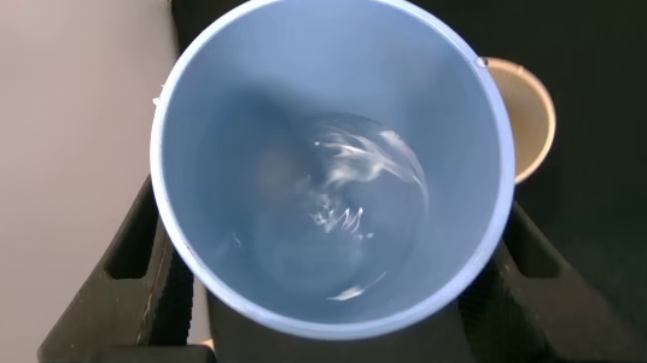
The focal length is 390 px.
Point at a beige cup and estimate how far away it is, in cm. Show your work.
Location: (522, 88)
Opposite edges: (515, 64), (539, 164)
Size in the image = √((539 − 515)² + (164 − 64)²) = 103 px
Real size ≈ 6.0 cm
Distance from the camera = focal length × real size ÷ size in the image = 390 × 6.0 ÷ 103 = 22.7 cm
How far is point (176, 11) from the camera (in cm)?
47.3
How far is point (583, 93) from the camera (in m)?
0.30
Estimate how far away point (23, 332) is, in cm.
26.7
